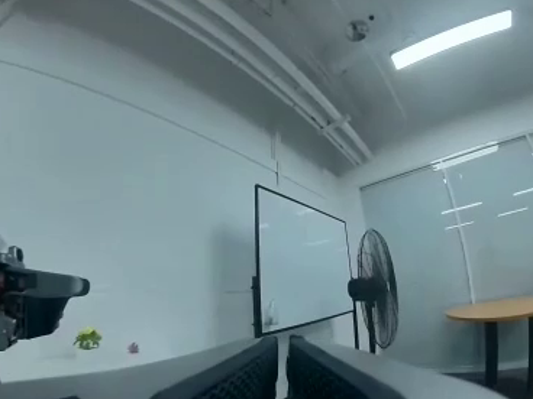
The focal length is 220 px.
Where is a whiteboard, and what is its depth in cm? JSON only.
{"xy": [303, 246], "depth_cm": 157.5}
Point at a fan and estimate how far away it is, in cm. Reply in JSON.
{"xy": [374, 288], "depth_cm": 134.5}
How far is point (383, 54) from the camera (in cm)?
222.2
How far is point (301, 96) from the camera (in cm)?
187.5
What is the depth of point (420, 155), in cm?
246.6
